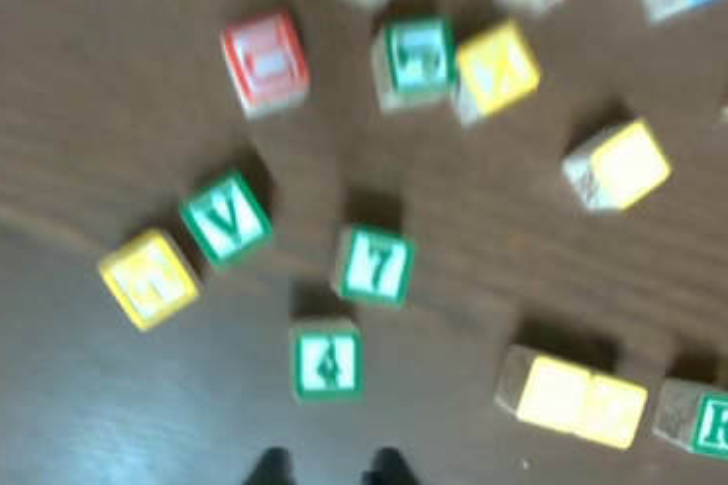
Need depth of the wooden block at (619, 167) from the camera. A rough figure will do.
12 inches
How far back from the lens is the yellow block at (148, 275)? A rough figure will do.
11 inches
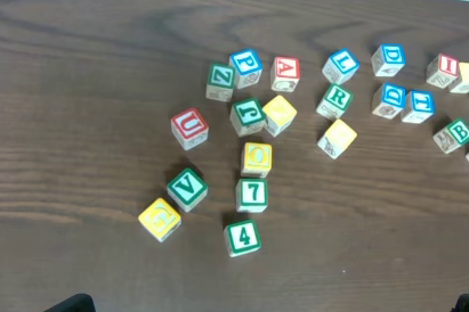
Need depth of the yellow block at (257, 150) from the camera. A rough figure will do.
16 inches
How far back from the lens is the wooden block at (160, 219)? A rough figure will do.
14 inches
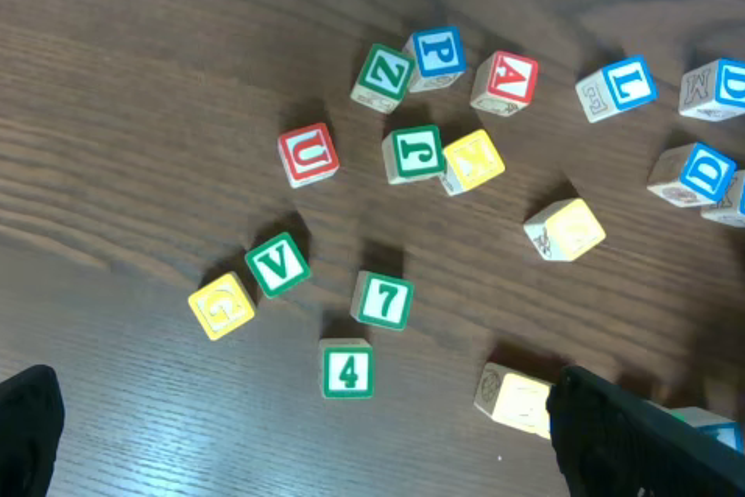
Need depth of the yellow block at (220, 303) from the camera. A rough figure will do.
12 inches
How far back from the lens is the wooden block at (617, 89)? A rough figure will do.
13 inches
